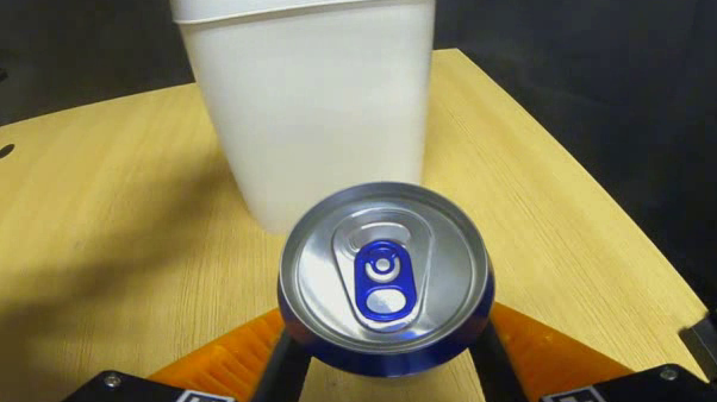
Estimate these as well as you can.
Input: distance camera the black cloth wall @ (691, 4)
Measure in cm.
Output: 36.7 centimetres.
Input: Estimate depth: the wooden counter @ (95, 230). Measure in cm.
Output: 37.2 centimetres.
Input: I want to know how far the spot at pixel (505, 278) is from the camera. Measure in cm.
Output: 32.2 centimetres.
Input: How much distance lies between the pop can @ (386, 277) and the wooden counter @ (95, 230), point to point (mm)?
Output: 417 millimetres.
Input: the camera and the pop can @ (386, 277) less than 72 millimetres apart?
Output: Nope.
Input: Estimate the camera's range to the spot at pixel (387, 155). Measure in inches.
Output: 13.4 inches.
